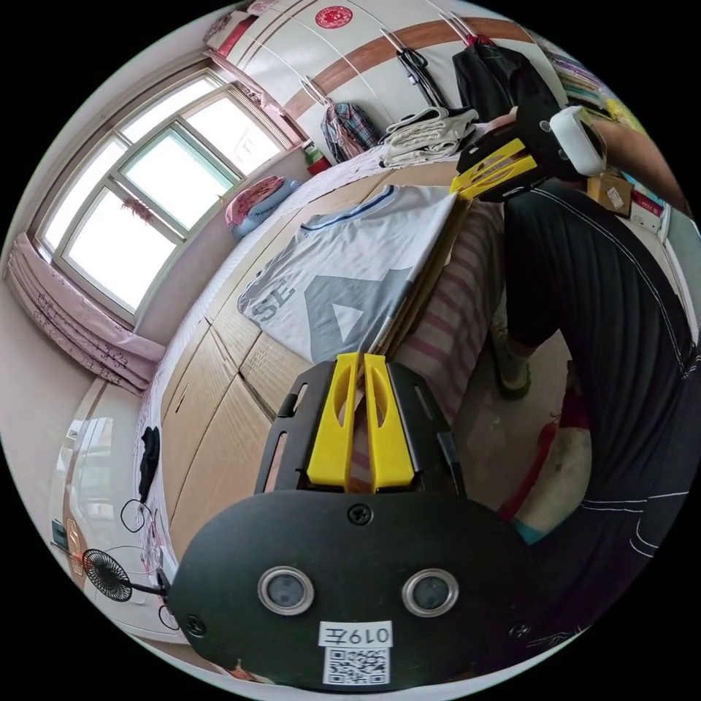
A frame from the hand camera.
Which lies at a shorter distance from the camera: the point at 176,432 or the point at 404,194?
It looks like the point at 404,194 is nearer.
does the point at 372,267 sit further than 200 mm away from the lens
Yep
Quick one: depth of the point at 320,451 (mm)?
70 mm from the camera.
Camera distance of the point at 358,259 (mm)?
Around 323 mm.
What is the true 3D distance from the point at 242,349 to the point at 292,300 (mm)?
Best guess: 173 mm.
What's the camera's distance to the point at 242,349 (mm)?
Approximately 431 mm.
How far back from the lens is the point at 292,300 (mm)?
381 mm, roughly.
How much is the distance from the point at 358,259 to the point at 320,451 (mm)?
It comes to 321 mm.
